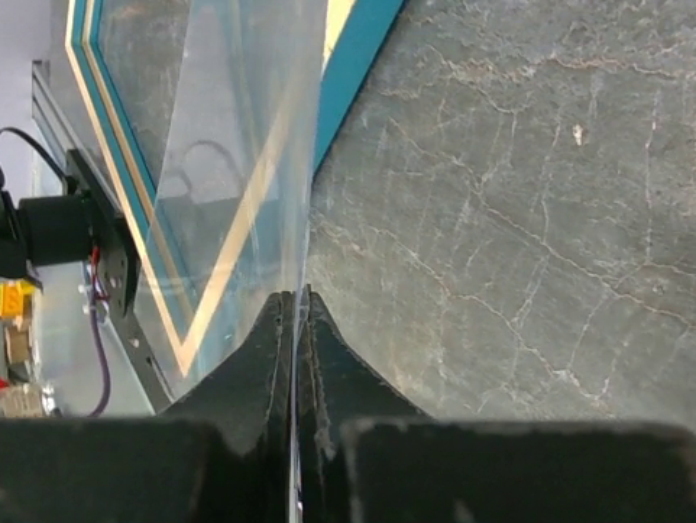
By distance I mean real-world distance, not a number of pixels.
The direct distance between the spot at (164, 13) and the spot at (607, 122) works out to 0.31 m.
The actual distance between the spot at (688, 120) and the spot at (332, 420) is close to 0.12 m.
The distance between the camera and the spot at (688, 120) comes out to 0.15 m.
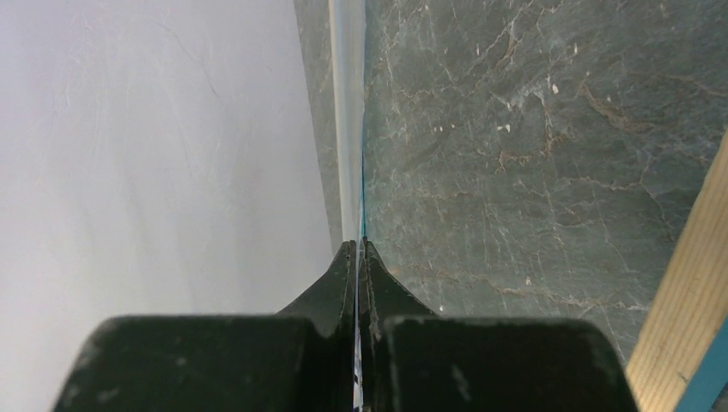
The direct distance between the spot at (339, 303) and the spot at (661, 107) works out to 0.11 m.
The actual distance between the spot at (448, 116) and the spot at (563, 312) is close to 0.12 m.
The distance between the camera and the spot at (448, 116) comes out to 0.22 m.
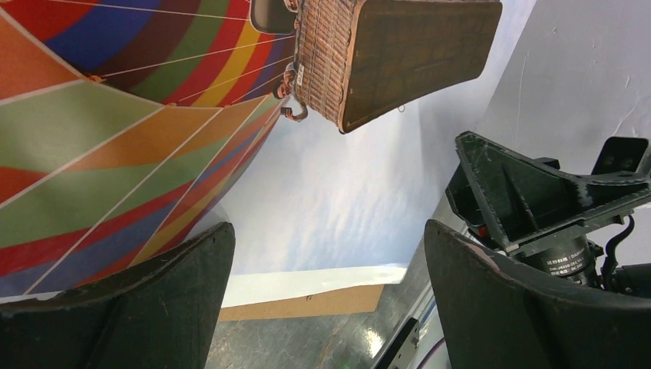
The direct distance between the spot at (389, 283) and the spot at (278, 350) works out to 0.15 m.
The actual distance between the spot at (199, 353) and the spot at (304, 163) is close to 0.10 m.
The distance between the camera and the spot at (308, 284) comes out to 0.22 m.
